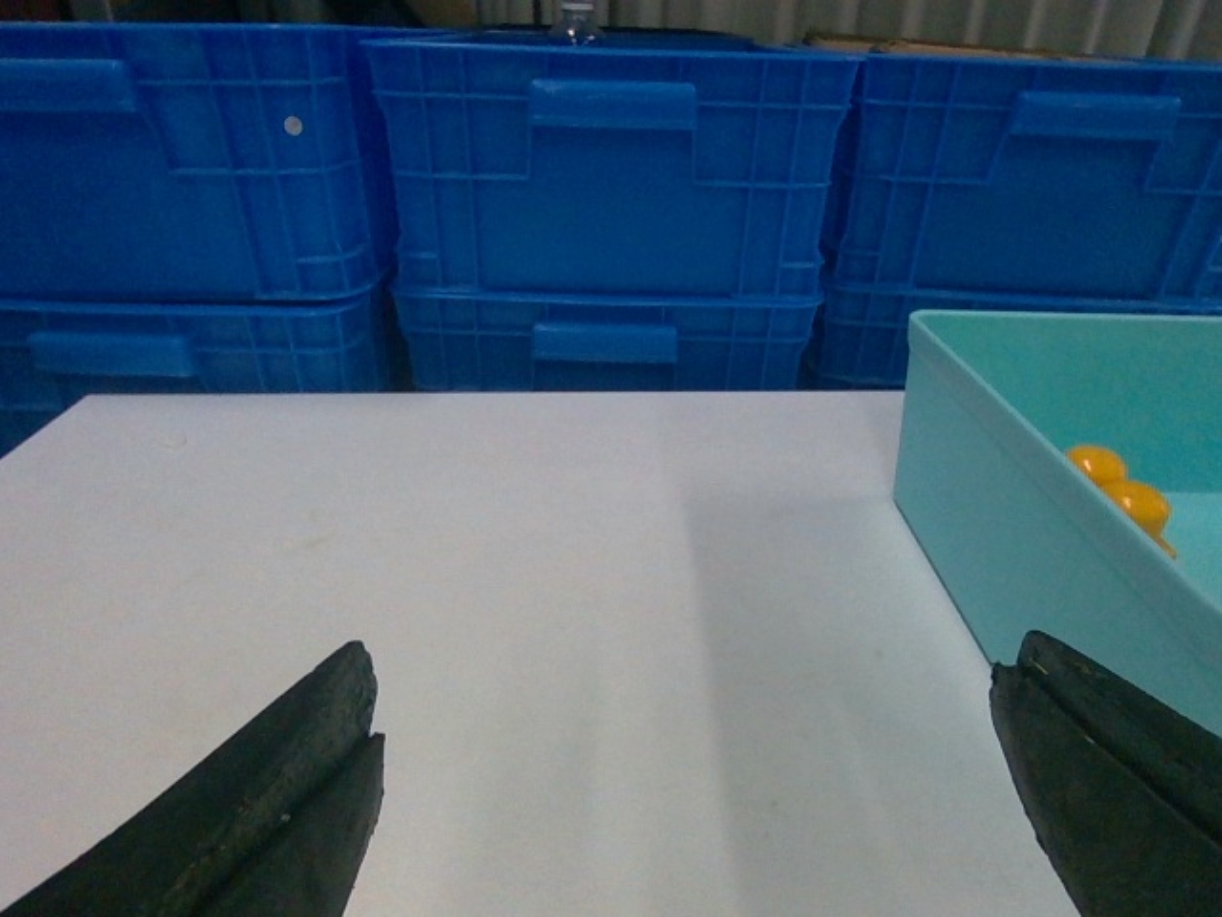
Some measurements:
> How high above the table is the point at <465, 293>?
~5.3 centimeters
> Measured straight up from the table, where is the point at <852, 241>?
~8.3 centimeters
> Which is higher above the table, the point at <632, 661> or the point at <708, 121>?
The point at <708, 121>
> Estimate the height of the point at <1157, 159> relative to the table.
~14.4 centimeters
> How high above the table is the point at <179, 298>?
~6.0 centimeters
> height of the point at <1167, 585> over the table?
~9.7 centimeters
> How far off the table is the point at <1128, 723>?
~16.0 centimeters
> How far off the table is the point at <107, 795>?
~0.0 centimeters
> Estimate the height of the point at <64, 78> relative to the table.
~18.6 centimeters
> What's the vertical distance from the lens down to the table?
~22.2 centimeters
